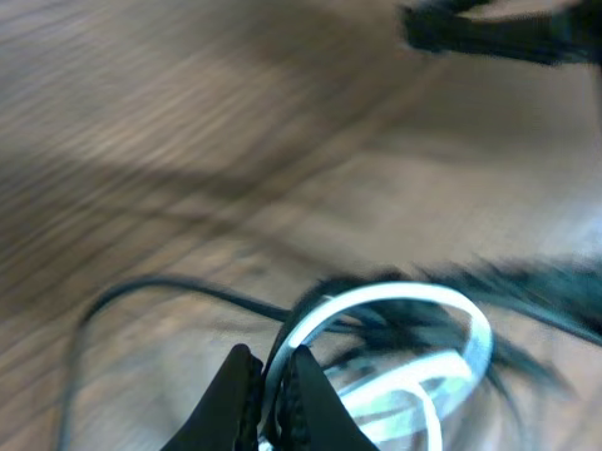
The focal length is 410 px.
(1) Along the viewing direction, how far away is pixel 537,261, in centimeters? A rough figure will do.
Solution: 32 cm
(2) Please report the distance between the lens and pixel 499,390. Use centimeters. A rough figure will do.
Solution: 28 cm
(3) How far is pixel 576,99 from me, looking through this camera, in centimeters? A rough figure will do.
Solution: 39 cm
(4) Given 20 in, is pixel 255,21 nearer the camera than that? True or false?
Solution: true
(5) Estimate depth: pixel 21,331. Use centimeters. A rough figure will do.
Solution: 19 cm
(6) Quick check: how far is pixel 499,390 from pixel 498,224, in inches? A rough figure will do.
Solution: 5 in
